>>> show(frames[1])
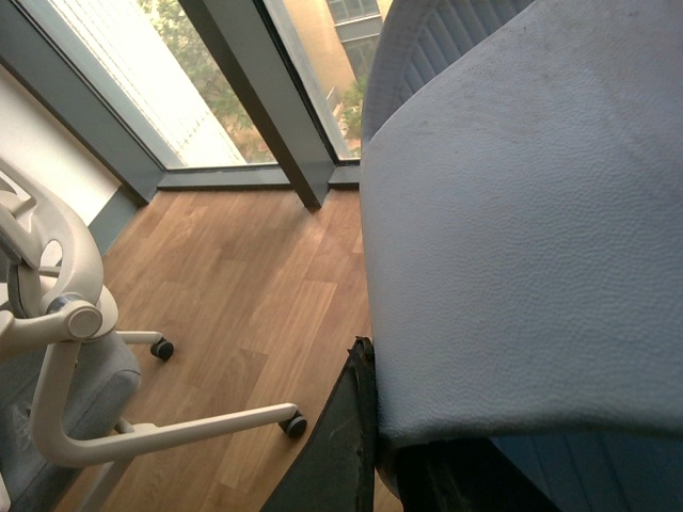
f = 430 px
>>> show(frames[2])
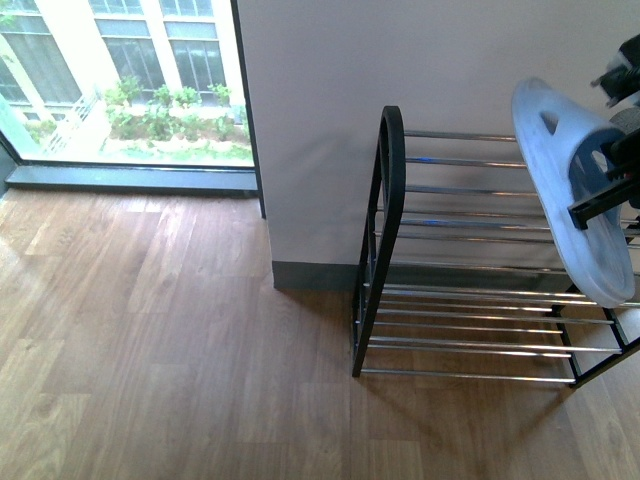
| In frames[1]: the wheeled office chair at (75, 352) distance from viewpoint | 48.7 cm |
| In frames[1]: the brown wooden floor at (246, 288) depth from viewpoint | 114.0 cm |
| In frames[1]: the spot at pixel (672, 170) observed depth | 5.9 cm |
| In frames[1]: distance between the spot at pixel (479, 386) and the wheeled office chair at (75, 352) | 54.2 cm |
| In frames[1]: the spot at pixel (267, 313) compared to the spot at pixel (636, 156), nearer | the spot at pixel (636, 156) |
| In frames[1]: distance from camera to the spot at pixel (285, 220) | 126.0 cm |
